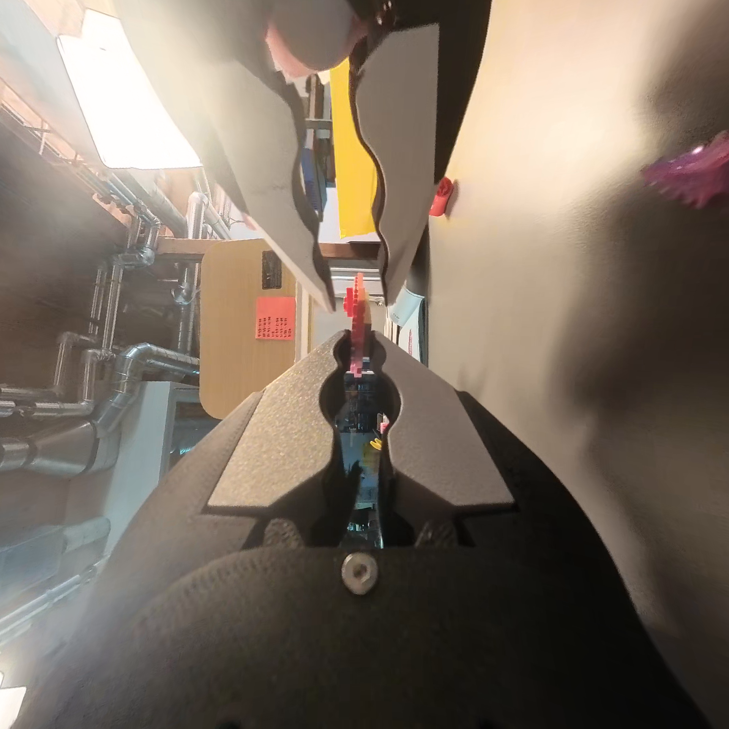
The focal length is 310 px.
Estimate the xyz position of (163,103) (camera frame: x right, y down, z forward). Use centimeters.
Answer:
(-5.9, -7.7, 9.0)

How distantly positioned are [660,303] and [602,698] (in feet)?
0.25

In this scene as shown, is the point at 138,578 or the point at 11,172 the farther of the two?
the point at 11,172

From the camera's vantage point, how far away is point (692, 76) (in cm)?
6.7

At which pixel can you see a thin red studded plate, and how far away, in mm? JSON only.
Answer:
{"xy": [360, 315], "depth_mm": 127}

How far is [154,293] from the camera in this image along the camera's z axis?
318.1 cm

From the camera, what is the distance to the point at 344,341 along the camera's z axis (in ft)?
0.40

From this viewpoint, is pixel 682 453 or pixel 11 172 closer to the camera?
pixel 682 453

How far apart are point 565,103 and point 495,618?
15.2cm

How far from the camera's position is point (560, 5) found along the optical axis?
0.11 m

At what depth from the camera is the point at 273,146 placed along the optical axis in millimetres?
100

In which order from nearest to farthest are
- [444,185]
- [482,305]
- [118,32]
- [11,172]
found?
[482,305] < [444,185] < [118,32] < [11,172]

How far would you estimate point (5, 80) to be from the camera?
182.4cm

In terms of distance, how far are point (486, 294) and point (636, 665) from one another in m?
0.15

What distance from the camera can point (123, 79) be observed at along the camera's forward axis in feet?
2.16

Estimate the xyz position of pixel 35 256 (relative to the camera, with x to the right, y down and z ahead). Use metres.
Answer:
(-2.465, -0.805, 2.289)

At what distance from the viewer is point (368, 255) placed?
3.00 m

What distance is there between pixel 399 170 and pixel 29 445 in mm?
2997

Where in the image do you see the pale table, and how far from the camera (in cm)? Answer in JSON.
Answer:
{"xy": [552, 355], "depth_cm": 11.0}
